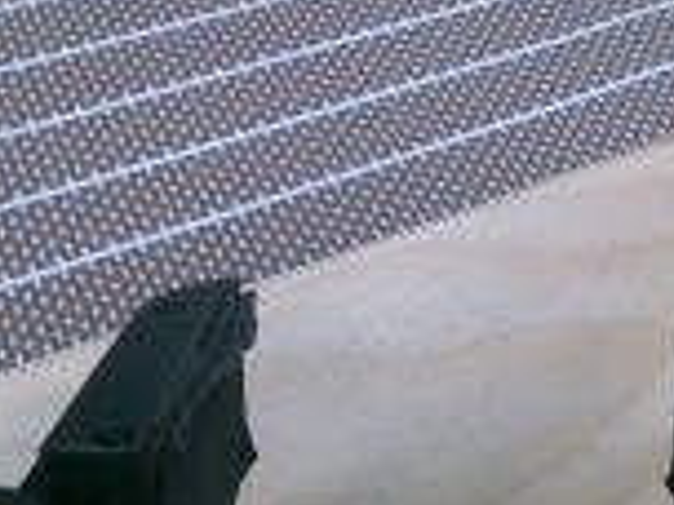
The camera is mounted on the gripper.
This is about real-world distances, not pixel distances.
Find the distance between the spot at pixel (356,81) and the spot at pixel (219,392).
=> The distance is about 9 centimetres.
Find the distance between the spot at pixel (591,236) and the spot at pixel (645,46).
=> The distance is about 4 centimetres.
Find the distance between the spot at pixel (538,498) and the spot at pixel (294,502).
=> The distance is about 3 centimetres.
